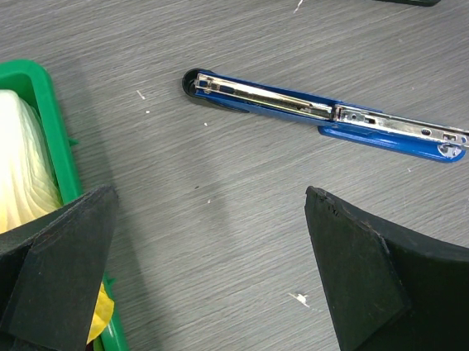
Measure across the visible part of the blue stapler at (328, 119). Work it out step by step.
Actual span ≈ 3.5 cm
Opposite edges: (325, 134), (333, 99)
Span in the image = √((333 - 325)² + (134 - 99)²) = 36 px
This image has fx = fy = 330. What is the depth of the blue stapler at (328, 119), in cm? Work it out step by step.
Distance = focal length × actual span / span in the image = 330 × 3.5 / 36 = 32.1 cm
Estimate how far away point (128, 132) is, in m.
0.30
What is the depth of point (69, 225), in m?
0.10
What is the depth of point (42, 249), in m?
0.08
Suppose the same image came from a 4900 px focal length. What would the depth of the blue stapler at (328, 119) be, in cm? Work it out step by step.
Distance = focal length × actual span / span in the image = 4900 × 3.5 / 36 = 476.4 cm
